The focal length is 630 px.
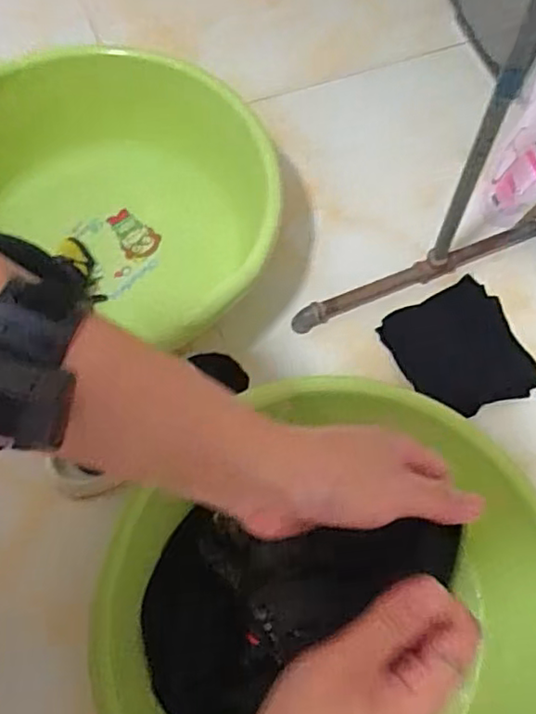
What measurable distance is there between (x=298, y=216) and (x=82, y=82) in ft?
1.158

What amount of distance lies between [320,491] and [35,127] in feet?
2.806

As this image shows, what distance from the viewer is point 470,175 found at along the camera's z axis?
2.371ft

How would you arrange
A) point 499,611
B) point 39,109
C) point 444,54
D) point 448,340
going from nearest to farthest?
point 499,611 < point 448,340 < point 39,109 < point 444,54

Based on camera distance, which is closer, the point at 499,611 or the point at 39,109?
the point at 499,611

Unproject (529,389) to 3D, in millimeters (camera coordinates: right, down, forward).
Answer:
(353, 44, 838)

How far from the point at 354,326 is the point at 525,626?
0.426m

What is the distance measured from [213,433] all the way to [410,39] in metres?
1.044

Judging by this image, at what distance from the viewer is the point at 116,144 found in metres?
0.946

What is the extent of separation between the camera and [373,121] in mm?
1092

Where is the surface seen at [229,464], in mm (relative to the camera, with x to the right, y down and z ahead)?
(-17, 47, 280)

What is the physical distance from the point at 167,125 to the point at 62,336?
70.0cm

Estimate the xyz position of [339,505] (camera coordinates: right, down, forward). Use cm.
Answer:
(3.4, 7.0, 29.4)

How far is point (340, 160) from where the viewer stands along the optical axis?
3.736 feet

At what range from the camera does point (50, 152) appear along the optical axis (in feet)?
3.160

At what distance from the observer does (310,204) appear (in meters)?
0.883

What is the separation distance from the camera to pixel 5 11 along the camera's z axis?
4.070 feet

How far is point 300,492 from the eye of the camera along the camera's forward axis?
28.7cm

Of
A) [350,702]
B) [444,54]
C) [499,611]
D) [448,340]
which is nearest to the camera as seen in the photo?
[350,702]

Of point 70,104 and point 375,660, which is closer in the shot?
point 375,660

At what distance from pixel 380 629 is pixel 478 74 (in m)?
1.028

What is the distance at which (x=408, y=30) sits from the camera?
43.45 inches

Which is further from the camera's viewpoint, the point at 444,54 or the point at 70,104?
the point at 444,54
